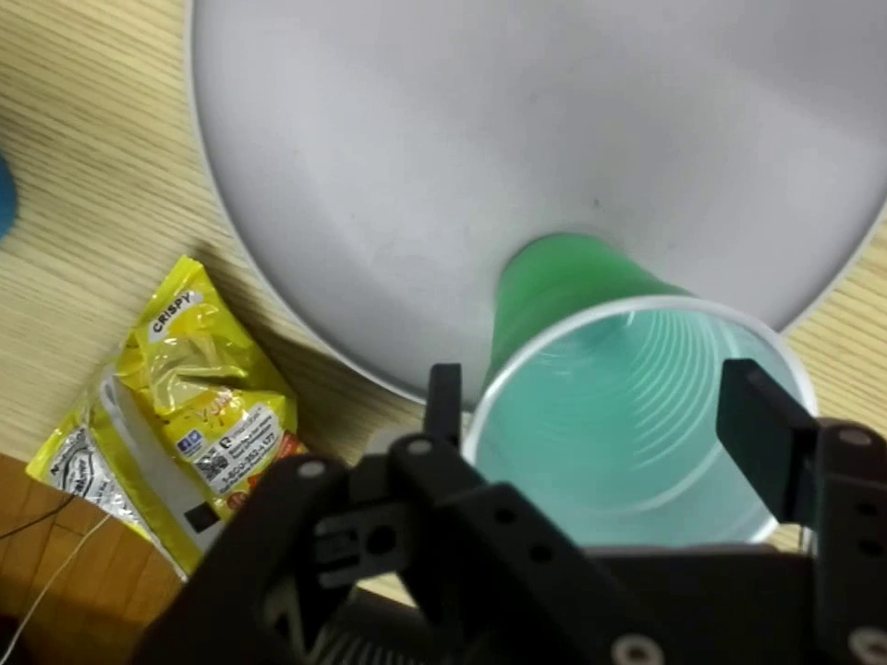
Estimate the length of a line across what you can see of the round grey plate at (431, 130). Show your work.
Real span: about 25.4 cm
Edges: (223, 202), (885, 202)
Span in the image = 885 - 223 = 662 px
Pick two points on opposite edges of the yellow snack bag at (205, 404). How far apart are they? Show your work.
Real span: about 9.0 cm
Edges: (120, 519), (253, 340)
Span in the image = sqrt((253 - 120)^2 + (519 - 340)^2) = 223 px
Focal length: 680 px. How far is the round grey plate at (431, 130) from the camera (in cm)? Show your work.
Distance from the camera = focal length * real span / span in the image = 680 * 25.4 / 662 = 26.1 cm
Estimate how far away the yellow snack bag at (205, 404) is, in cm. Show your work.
Distance from the camera = focal length * real span / span in the image = 680 * 9.0 / 223 = 27.4 cm
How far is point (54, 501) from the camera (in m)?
1.221
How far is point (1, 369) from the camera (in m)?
0.300
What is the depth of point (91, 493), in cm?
27.3
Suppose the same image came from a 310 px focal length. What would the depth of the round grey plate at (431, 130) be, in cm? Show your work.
Distance from the camera = focal length * real span / span in the image = 310 * 25.4 / 662 = 11.9 cm
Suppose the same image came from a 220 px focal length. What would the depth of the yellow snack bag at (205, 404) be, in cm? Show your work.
Distance from the camera = focal length * real span / span in the image = 220 * 9.0 / 223 = 8.9 cm
